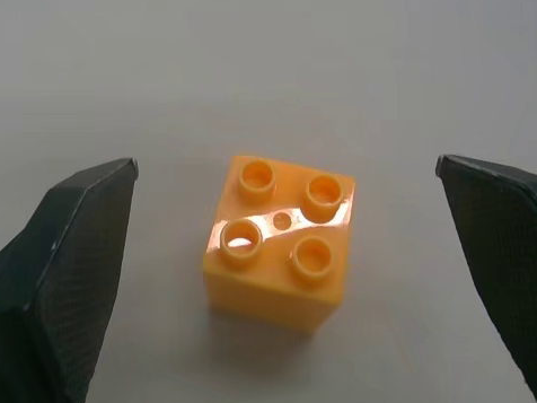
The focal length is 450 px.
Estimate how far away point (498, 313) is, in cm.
7.6
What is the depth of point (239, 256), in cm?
9.6
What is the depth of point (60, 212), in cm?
6.8
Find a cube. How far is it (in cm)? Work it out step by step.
Location: (280, 241)
Edge pixels: (212, 229), (347, 259)
Size in the image = sqrt((347 - 212)^2 + (259 - 229)^2) = 138 px
Real size: about 3.1 cm
Distance = focal length * real size / size in the image = 450 * 3.1 / 138 = 10.1 cm
